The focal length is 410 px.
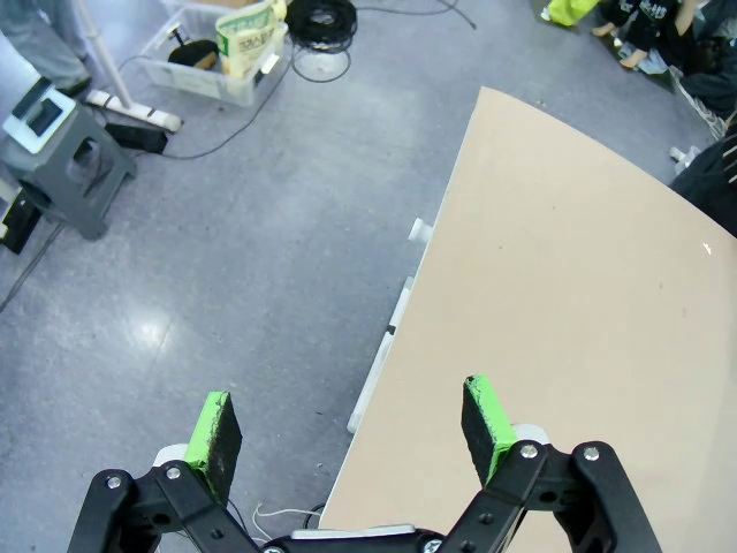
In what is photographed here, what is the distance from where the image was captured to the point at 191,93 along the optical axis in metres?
1.544

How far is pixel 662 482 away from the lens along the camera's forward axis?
1.273 feet

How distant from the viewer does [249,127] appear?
1511mm

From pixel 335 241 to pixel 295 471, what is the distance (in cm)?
77.1

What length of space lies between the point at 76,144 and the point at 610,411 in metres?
1.533

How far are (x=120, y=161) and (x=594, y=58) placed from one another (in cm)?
244.7

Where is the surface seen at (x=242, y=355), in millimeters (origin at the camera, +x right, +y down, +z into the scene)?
(-434, 183, 1285)

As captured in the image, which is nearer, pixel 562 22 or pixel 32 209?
pixel 32 209

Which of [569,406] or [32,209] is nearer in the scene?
[569,406]

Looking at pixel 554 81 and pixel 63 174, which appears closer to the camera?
pixel 63 174

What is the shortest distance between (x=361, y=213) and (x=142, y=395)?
3.245 feet

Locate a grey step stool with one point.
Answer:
[58,137]

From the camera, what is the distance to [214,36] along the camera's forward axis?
1557 millimetres

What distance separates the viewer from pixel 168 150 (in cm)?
146.0

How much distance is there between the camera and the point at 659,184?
495mm

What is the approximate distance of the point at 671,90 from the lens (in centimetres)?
193.1

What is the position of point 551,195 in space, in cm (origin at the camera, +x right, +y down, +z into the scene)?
(21.3, -12.6, 46.7)

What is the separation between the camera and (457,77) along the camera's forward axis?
1674mm
